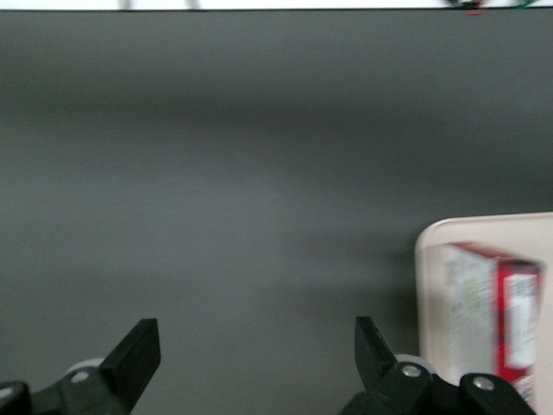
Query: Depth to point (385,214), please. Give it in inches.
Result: 15.1 inches
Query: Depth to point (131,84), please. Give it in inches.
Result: 15.9 inches
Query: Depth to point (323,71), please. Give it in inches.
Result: 15.0 inches
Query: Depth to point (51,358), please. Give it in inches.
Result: 17.1 inches
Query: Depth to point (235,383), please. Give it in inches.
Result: 16.2 inches
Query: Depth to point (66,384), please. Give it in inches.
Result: 3.9 inches
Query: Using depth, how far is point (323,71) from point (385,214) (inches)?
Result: 7.0 inches
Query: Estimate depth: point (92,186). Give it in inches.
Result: 16.4 inches
